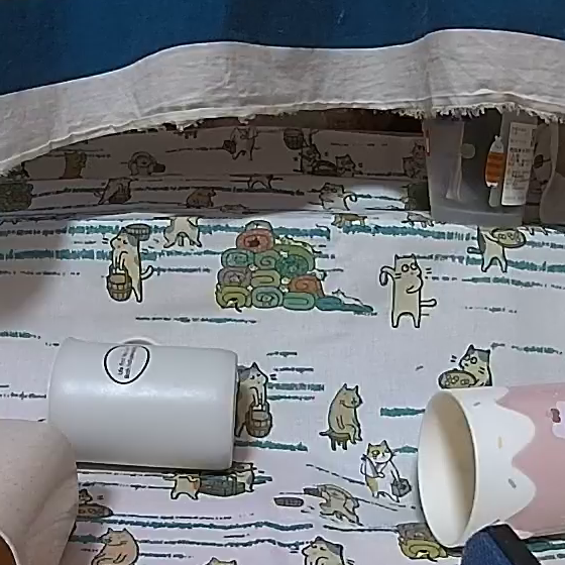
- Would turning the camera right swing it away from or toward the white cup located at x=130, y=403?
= away from
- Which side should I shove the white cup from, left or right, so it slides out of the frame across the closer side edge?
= right
